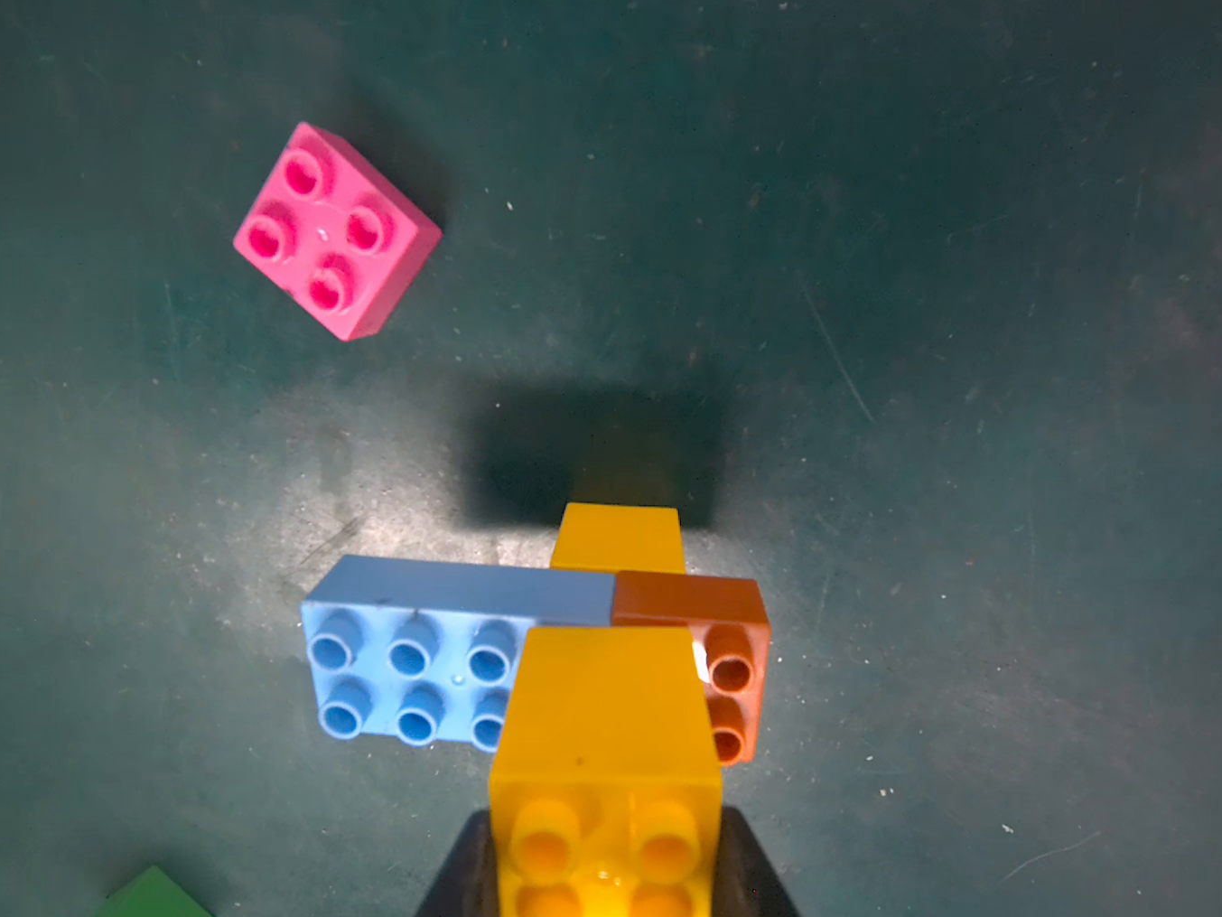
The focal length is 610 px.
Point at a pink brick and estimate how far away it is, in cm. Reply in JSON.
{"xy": [336, 230], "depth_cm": 14.0}
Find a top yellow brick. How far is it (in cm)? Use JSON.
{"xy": [606, 720], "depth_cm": 9.1}
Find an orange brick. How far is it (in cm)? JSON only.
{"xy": [731, 674], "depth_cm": 12.3}
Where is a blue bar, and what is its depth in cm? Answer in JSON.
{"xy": [411, 682], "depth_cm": 12.7}
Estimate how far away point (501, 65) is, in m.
0.14
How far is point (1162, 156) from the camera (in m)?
0.14
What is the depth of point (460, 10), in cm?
14.2
